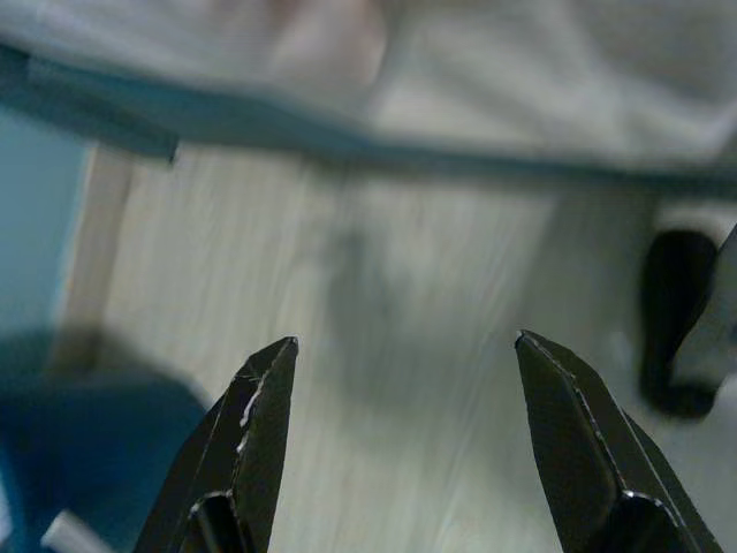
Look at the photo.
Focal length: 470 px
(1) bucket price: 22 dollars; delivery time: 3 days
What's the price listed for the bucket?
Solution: The bucket is listed at 22 dollars.
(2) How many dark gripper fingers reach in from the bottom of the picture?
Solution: Two gripper fingers.
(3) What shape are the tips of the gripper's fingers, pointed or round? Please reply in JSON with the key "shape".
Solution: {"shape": "pointed"}
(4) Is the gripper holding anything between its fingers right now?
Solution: No, nothing.
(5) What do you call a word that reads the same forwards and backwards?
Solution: A word that reads the same in both directions is called a palindrome.
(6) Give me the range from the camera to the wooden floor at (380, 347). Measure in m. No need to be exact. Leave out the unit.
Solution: 0.56
